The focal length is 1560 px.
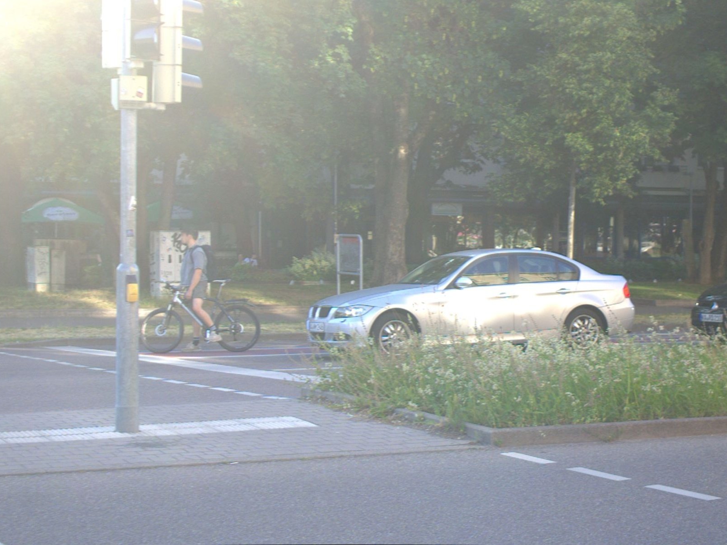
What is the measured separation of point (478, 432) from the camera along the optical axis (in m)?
10.8

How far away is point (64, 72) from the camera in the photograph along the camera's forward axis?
27.8m

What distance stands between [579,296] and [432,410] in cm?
909

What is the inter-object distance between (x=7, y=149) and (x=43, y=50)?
5245 mm

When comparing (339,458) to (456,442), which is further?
(456,442)

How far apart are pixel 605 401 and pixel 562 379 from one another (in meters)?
0.36

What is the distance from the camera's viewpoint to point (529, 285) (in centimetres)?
2021

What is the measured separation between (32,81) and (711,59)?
58.5ft

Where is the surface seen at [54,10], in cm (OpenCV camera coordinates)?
(-556, -469, 2788)

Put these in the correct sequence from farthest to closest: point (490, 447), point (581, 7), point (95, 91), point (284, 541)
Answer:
point (581, 7), point (95, 91), point (490, 447), point (284, 541)

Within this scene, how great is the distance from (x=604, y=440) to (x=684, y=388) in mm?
1155

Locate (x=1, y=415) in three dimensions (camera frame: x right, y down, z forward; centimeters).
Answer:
(-292, 115, 1250)

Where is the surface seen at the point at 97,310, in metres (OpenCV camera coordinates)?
(-5.38, 0.77, 31.45)

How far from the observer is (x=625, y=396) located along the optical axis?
11428mm

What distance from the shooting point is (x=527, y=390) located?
1117 centimetres

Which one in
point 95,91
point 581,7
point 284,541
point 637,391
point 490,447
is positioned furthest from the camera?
point 581,7

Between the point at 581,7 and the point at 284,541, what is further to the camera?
the point at 581,7

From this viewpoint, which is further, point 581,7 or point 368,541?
point 581,7

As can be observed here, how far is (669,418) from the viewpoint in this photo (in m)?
11.4

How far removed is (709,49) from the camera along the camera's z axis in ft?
127

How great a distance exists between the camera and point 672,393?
440 inches

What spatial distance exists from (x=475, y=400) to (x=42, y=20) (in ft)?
61.3

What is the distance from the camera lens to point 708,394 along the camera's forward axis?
38.4ft
